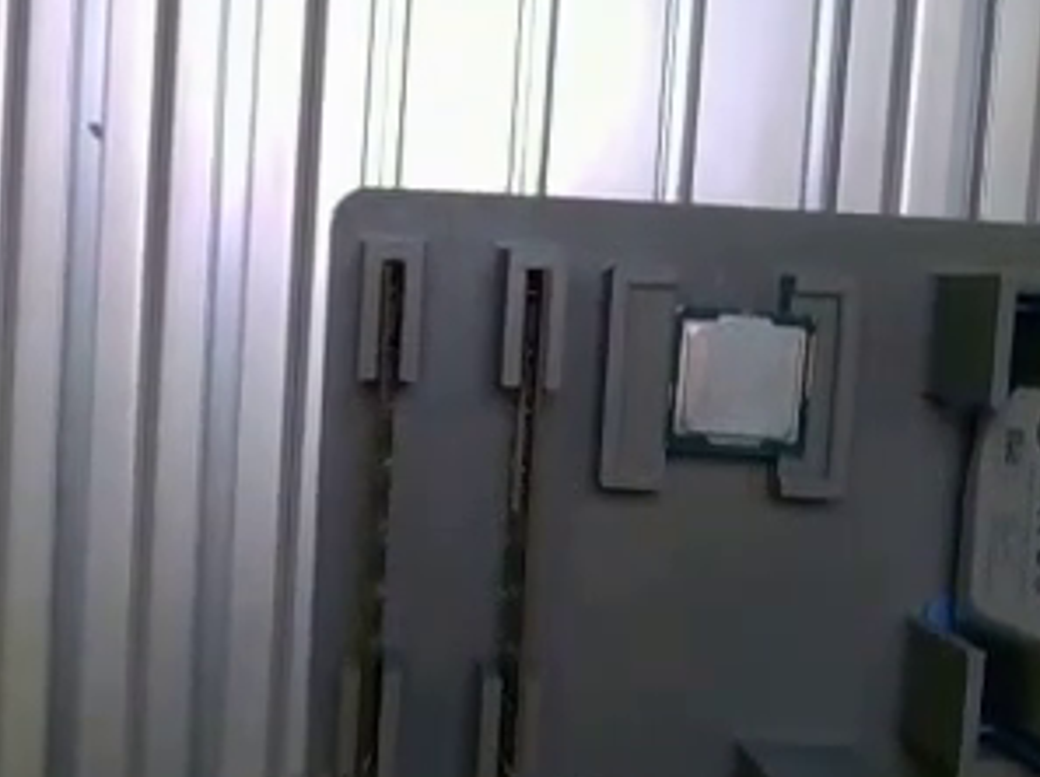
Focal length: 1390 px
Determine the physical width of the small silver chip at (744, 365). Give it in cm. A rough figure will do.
About 3 centimeters.
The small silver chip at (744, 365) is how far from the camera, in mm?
355 millimeters from the camera.
